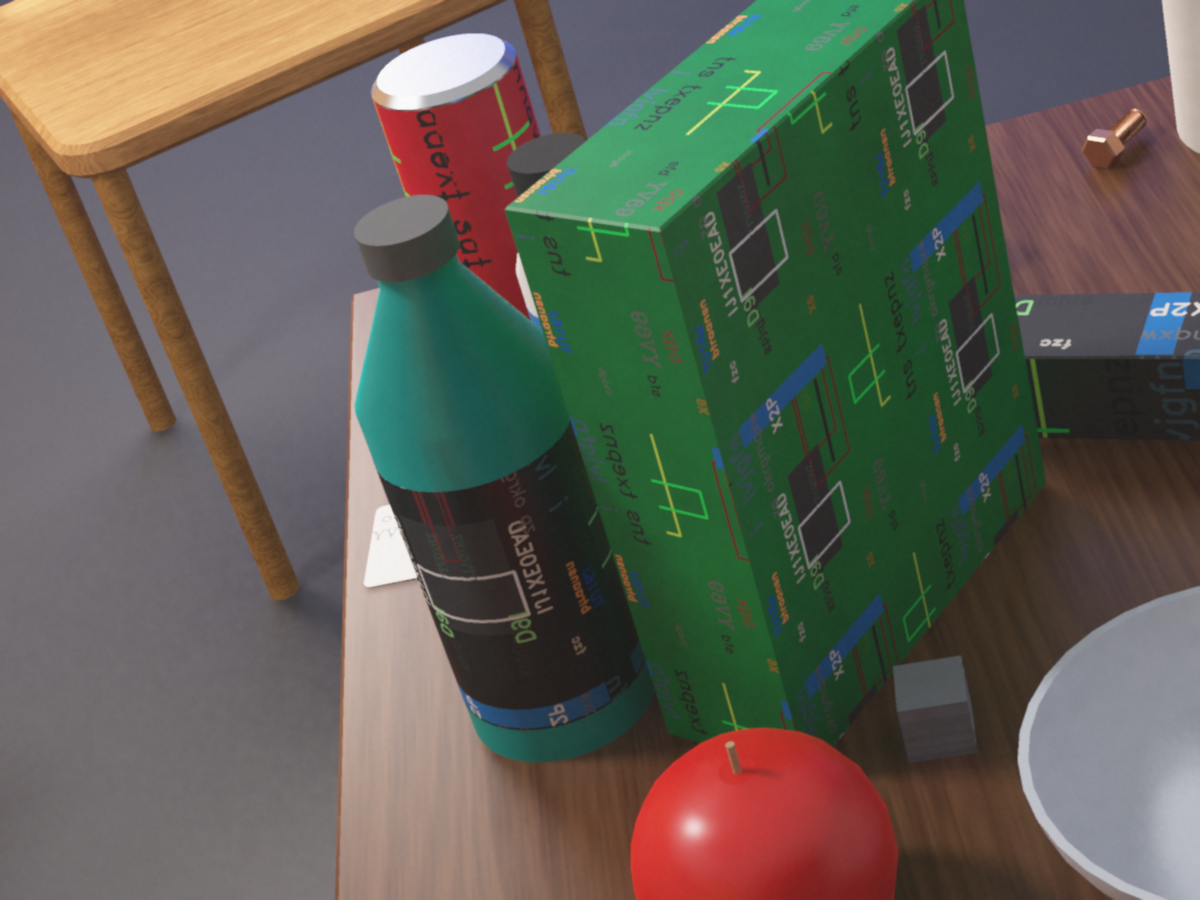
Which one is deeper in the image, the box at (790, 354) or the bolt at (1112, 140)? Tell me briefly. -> The bolt is further away.
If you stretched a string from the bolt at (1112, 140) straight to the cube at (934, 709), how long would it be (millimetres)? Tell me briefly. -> approx 380 millimeters
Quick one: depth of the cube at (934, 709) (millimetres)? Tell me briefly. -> About 685 millimeters.
